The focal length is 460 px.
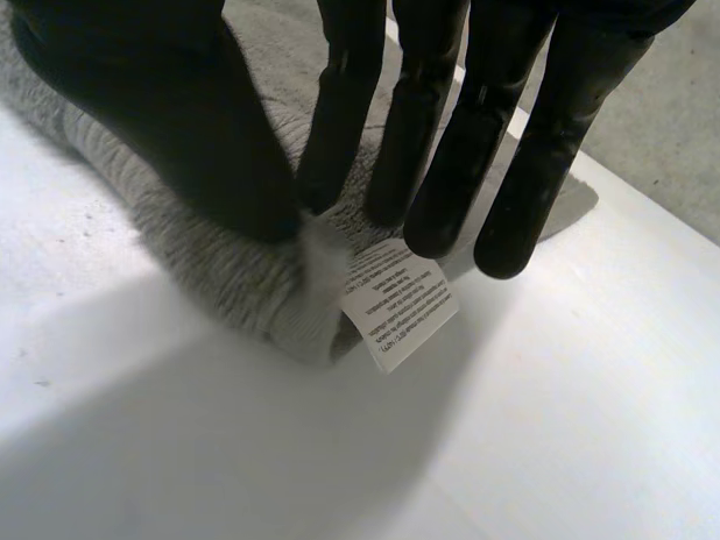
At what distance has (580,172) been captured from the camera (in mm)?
495

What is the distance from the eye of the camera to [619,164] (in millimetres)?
545

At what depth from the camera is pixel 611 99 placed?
1.733ft

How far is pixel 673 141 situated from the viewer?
20.01 inches

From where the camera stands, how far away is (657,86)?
50.1 centimetres

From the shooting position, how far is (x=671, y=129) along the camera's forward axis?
1.660ft

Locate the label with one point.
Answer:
(401, 300)

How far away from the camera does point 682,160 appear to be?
510 millimetres

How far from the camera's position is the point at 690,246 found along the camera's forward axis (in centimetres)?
47.4
